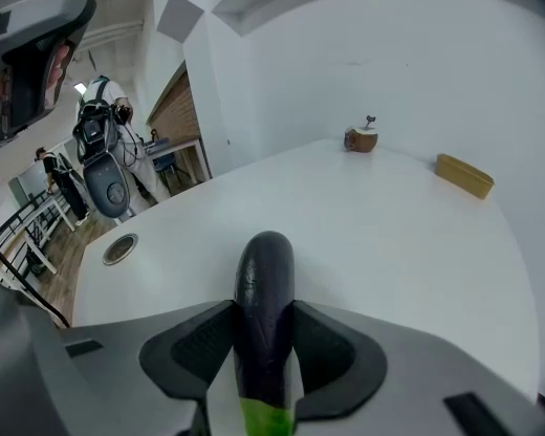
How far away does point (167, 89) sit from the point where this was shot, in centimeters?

Approx. 162.3 cm

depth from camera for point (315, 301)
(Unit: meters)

Approx. 0.125 m

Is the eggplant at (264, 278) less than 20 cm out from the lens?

Yes

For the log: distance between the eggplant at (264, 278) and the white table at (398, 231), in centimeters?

Approx. 19.3 cm

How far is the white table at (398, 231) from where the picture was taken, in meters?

Approx. 0.182 m

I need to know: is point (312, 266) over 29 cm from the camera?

No

